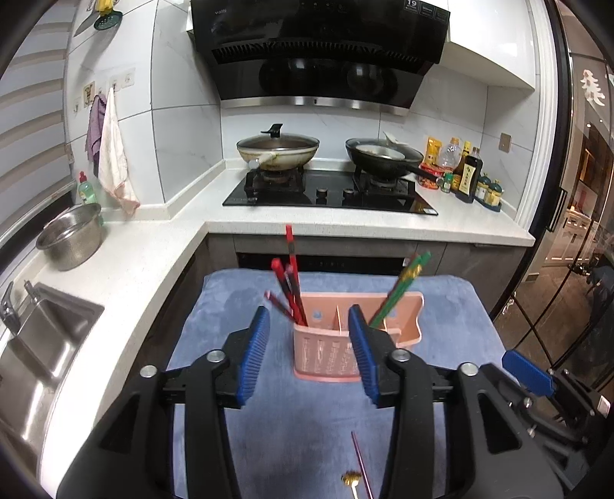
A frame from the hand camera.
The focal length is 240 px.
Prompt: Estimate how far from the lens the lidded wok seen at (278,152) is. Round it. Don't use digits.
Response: Seventy-three centimetres.

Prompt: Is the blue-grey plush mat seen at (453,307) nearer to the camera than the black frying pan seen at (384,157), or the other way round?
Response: The blue-grey plush mat.

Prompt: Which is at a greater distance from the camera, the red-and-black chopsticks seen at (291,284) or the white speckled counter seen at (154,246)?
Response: The white speckled counter.

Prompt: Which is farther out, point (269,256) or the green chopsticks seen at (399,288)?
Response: Point (269,256).

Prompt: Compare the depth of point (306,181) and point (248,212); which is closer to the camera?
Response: Point (248,212).

